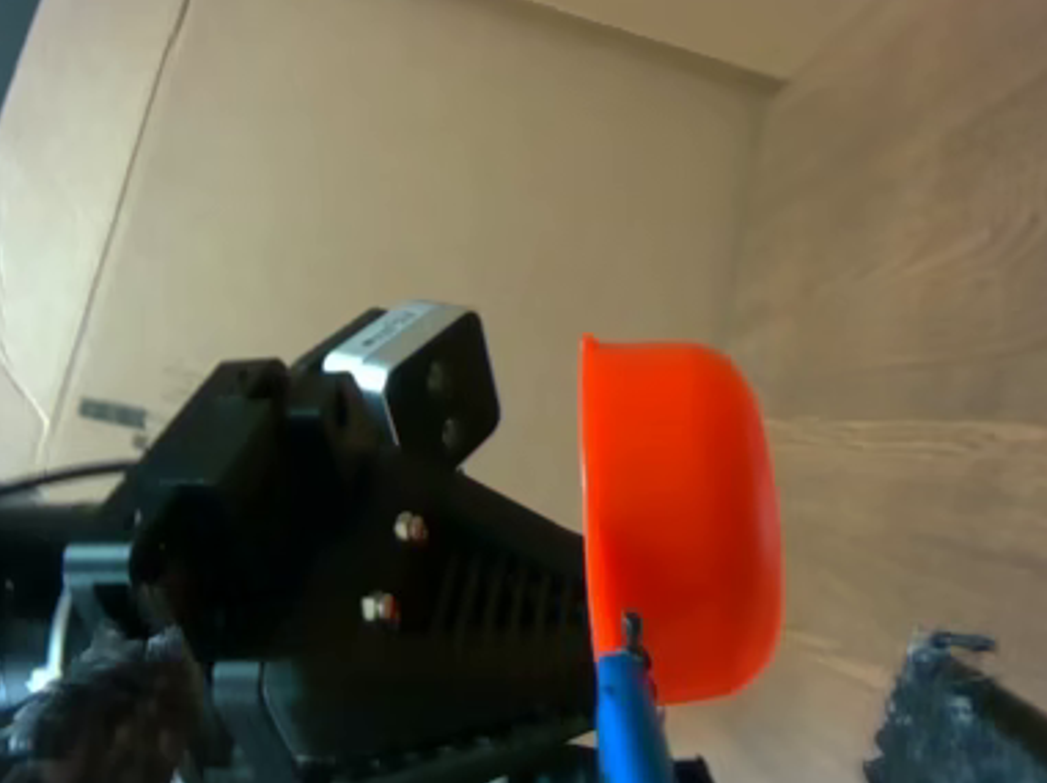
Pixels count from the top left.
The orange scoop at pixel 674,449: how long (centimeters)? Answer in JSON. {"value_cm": 5.8}
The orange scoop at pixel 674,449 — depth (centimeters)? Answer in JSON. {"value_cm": 14.0}
